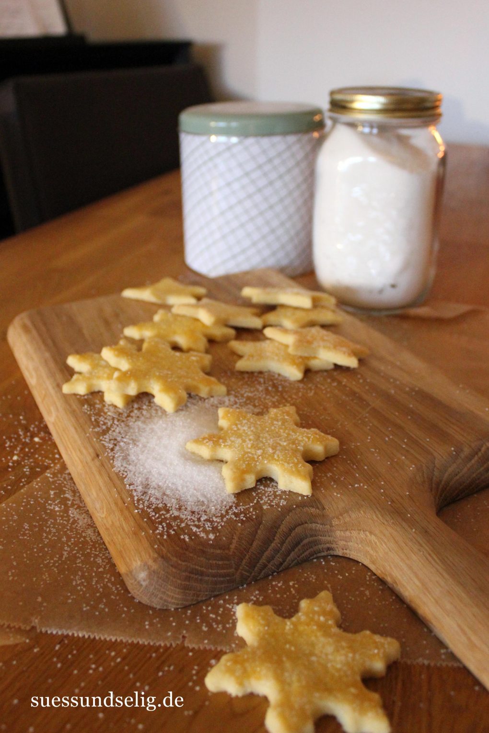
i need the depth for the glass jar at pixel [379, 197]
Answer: 61.3 cm
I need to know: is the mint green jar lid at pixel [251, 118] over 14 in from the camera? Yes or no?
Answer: yes
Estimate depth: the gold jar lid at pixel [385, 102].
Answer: 58.4 cm
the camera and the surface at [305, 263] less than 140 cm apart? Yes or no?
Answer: yes
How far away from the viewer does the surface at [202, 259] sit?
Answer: 72.6 cm
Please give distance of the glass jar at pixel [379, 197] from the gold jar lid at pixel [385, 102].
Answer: 6.3 cm
